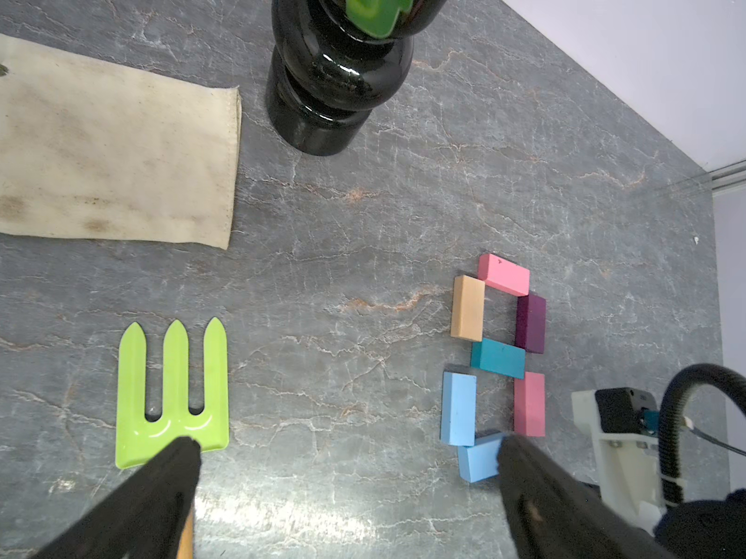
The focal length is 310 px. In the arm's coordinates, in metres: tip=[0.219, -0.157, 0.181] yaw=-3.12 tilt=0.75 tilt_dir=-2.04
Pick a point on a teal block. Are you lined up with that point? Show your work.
Teal block: pixel (498, 357)
Where the gripper would land if it went straight down: (256, 382)
Offset right in the image ≈ 0.241 m
Offset up in the image ≈ 0.011 m
Image right, in the arm's axes = (cos(yaw), sin(yaw)) = (cos(-3.12), sin(-3.12)) = (-1.000, -0.022)
Image up, in the arm's axes = (-sin(yaw), cos(yaw)) = (0.022, -1.000)
Move = offset right × image right + offset up × image up = 0.241 × (-1.000, -0.022) + 0.011 × (0.022, -1.000) = (-0.241, -0.016) m
New position = tip + move = (0.219, -0.157) + (-0.241, -0.016) = (-0.022, -0.173) m
Length of the move = √((-0.241)² + (-0.016)²) = 0.242 m
Lined up (within 0.02 m)? 0.242 ≥ 0.02, so no
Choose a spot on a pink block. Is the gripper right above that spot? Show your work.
Pink block: pixel (501, 274)
Where the gripper would land if it went straight down: (256, 382)
Offset right in the image ≈ 0.255 m
Offset up in the image ≈ 0.094 m
Image right, in the arm's axes = (cos(yaw), sin(yaw)) = (cos(-3.12), sin(-3.12)) = (-1.000, -0.022)
Image up, in the arm's axes = (-sin(yaw), cos(yaw)) = (0.022, -1.000)
Move = offset right × image right + offset up × image up = 0.255 × (-1.000, -0.022) + 0.094 × (0.022, -1.000) = (-0.253, -0.100) m
New position = tip + move = (0.219, -0.157) + (-0.253, -0.100) = (-0.034, -0.257) m
Length of the move = √((-0.253)² + (-0.100)²) = 0.272 m
Lined up (within 0.02 m)? 0.272 ≥ 0.02, so no
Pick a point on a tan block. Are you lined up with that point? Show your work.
Tan block: pixel (467, 315)
Where the gripper would land if it went straight down: (256, 382)
Offset right in the image ≈ 0.203 m
Offset up in the image ≈ 0.051 m
Image right, in the arm's axes = (cos(yaw), sin(yaw)) = (cos(-3.12), sin(-3.12)) = (-1.000, -0.022)
Image up, in the arm's axes = (-sin(yaw), cos(yaw)) = (0.022, -1.000)
Move = offset right × image right + offset up × image up = 0.203 × (-1.000, -0.022) + 0.051 × (0.022, -1.000) = (-0.202, -0.055) m
New position = tip + move = (0.219, -0.157) + (-0.202, -0.055) = (0.017, -0.212) m
Length of the move = √((-0.202)² + (-0.055)²) = 0.209 m
Lined up (within 0.02 m)? 0.209 ≥ 0.02, so no
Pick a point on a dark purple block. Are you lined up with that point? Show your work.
Dark purple block: pixel (532, 305)
Where the gripper would land if it went straight down: (256, 382)
Offset right in the image ≈ 0.298 m
Offset up in the image ≈ 0.063 m
Image right, in the arm's axes = (cos(yaw), sin(yaw)) = (cos(-3.12), sin(-3.12)) = (-1.000, -0.022)
Image up, in the arm's axes = (-sin(yaw), cos(yaw)) = (0.022, -1.000)
Move = offset right × image right + offset up × image up = 0.298 × (-1.000, -0.022) + 0.063 × (0.022, -1.000) = (-0.297, -0.070) m
New position = tip + move = (0.219, -0.157) + (-0.297, -0.070) = (-0.078, -0.227) m
Length of the move = √((-0.297)² + (-0.070)²) = 0.305 m
Lined up (within 0.02 m)? 0.305 ≥ 0.02, so no
